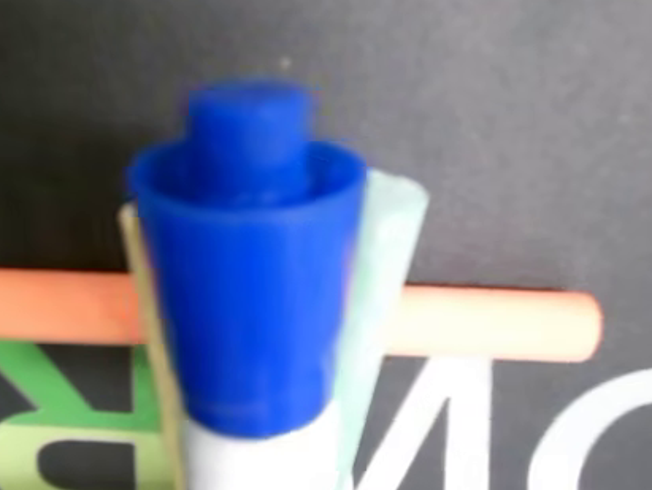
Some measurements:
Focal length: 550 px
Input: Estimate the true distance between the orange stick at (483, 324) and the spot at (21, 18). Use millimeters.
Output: 62 mm
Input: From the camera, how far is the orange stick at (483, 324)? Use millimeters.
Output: 68 mm
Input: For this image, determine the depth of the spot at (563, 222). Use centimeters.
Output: 7.3 cm
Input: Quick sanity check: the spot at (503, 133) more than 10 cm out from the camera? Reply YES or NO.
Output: NO
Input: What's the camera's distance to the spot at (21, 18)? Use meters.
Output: 0.058 m
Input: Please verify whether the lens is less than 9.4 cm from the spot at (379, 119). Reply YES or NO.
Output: YES
